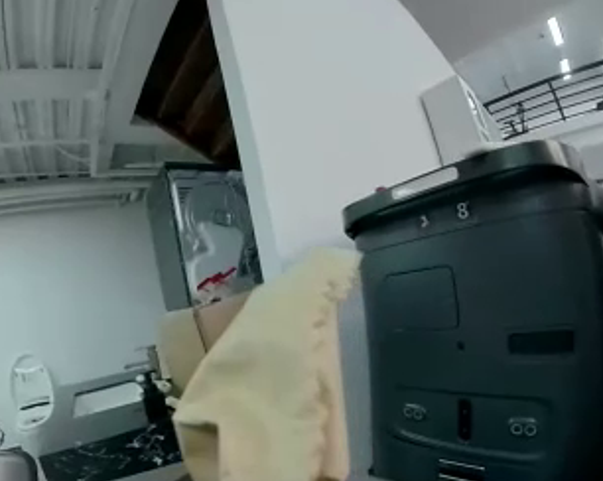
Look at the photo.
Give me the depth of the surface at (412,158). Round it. 1.5 m
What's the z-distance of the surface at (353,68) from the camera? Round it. 1.4 m
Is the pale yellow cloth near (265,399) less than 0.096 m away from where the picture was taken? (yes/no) Yes
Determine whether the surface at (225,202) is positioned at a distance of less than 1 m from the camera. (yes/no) No
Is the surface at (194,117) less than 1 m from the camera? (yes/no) No
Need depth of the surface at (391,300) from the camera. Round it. 0.6 m
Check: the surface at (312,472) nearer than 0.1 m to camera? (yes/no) Yes
